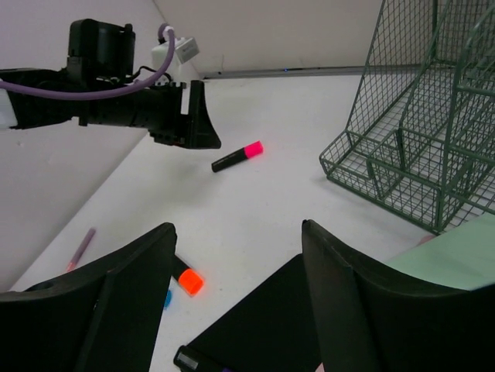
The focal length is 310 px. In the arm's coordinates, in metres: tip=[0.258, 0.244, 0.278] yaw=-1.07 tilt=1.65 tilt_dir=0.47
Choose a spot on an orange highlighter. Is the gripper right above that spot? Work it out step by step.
Orange highlighter: pixel (186, 277)
Spot straight below the gripper: (342, 365)
Error right in the picture ≈ -0.194 m
Error up in the picture ≈ 0.133 m
Picture right, in the arm's axes = (cos(yaw), sin(yaw)) = (cos(-1.07), sin(-1.07)) = (0.480, -0.877)
Picture up, in the arm's axes = (-sin(yaw), cos(yaw)) = (0.877, 0.480)
Move = error right * picture right + error up * picture up = -0.194 * (0.480, -0.877) + 0.133 * (0.877, 0.480) = (0.024, 0.234) m
New position = tip + move = (0.258, 0.244) + (0.024, 0.234) = (0.282, 0.478) m
Length of the move = sqrt(0.024^2 + 0.234^2) = 0.235 m
Lined up (within 0.02 m)? 0.235 >= 0.02, so no
